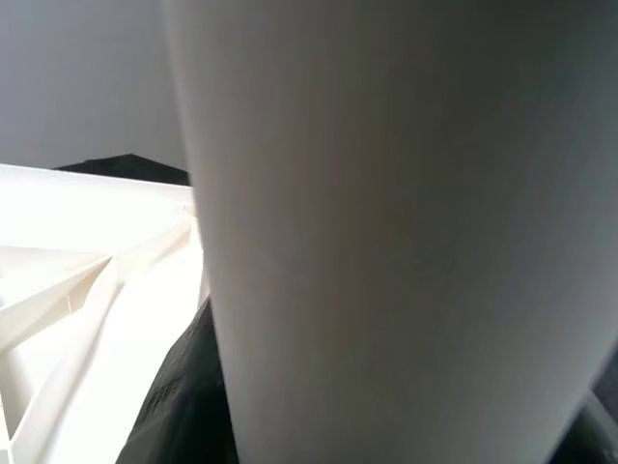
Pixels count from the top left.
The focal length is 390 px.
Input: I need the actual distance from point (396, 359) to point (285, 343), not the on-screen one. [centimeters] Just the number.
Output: 1.8
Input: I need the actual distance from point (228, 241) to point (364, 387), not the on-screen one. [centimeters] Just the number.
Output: 3.3
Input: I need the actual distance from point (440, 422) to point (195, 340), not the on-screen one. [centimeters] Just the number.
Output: 4.6
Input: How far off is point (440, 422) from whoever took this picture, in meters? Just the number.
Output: 0.067
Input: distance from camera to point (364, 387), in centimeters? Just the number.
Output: 6.5
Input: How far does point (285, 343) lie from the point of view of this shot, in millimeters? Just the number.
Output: 64
